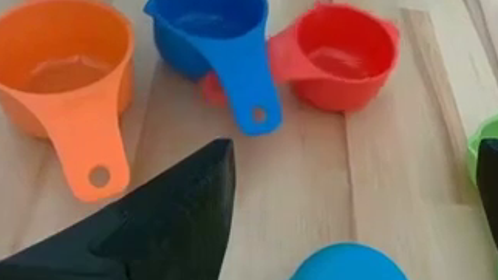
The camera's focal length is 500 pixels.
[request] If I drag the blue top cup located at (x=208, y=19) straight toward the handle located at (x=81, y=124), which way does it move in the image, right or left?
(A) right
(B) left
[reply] (B)
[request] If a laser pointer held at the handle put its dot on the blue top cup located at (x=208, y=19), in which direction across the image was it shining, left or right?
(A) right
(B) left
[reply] (A)
